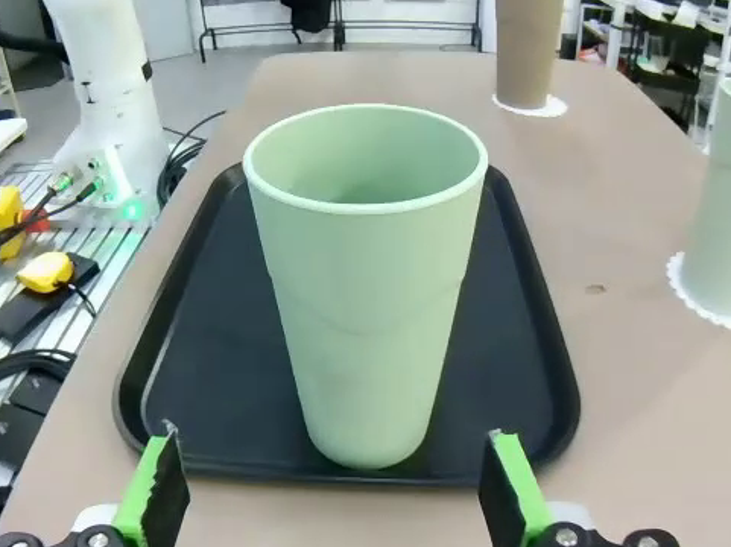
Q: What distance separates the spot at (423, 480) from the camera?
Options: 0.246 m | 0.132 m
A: 0.246 m
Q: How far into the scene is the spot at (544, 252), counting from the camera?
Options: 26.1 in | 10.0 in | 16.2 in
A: 16.2 in
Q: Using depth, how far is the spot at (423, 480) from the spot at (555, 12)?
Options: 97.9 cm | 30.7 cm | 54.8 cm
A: 54.8 cm
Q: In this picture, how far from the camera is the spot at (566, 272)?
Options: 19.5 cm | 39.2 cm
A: 39.2 cm
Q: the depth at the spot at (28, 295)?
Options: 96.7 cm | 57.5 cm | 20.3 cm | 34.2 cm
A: 57.5 cm
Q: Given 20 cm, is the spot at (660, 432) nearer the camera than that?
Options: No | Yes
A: No
